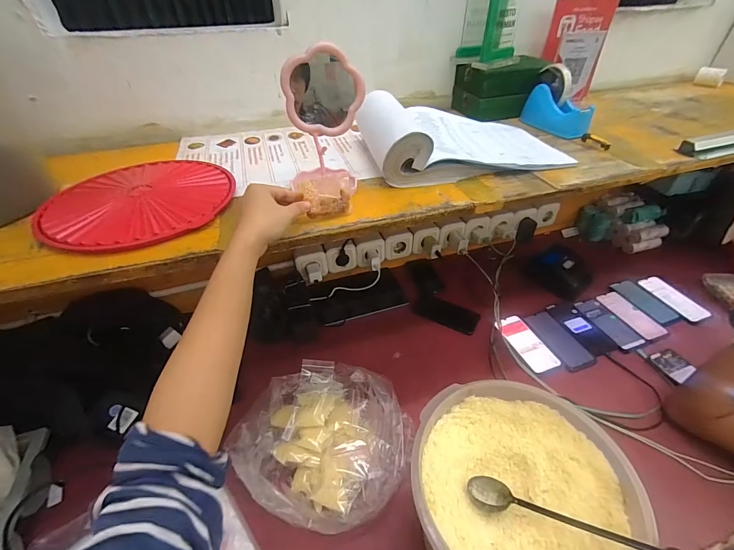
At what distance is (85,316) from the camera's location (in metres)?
0.766

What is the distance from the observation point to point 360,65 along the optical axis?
73.3 cm

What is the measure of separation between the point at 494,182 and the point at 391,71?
0.399m

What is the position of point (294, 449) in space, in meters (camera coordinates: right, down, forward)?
(-0.127, 0.308, 0.604)

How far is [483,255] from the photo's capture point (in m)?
1.057

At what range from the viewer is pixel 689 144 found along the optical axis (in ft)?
1.987

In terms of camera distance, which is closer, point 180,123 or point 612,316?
point 180,123

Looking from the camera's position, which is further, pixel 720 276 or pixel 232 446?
pixel 720 276

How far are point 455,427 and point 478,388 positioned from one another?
0.207 feet

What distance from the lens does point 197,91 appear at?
0.670 m

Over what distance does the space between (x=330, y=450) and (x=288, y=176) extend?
0.472 metres

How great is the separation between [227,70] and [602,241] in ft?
3.997

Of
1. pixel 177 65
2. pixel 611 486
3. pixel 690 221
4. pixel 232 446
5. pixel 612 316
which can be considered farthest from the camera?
pixel 690 221

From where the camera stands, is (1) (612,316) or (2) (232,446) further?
(1) (612,316)

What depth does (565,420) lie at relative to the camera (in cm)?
46.8

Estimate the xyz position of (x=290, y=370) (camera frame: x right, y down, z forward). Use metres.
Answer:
(-0.180, 0.224, 0.806)

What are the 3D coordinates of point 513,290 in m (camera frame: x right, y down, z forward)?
(0.396, 0.043, 0.926)

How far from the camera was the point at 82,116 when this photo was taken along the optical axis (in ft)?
2.042

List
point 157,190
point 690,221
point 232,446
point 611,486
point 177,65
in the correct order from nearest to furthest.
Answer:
point 611,486, point 157,190, point 232,446, point 177,65, point 690,221

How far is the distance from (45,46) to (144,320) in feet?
1.855

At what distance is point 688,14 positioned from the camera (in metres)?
0.913

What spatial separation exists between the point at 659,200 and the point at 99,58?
1476 millimetres

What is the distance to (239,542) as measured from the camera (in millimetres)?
516
